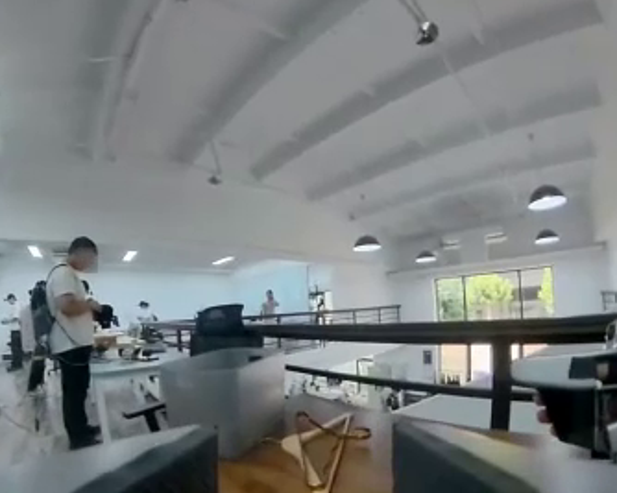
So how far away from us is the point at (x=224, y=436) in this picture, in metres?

Depth: 0.548 metres.

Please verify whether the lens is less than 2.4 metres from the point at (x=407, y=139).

no

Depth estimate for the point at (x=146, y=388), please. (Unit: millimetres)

That's 3263 millimetres.

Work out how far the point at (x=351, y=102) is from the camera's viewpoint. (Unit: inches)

The depth is 143.1 inches.

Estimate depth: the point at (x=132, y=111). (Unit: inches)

Looks like 115.3 inches.

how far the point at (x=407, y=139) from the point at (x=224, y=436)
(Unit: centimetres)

I get 472.9 centimetres.

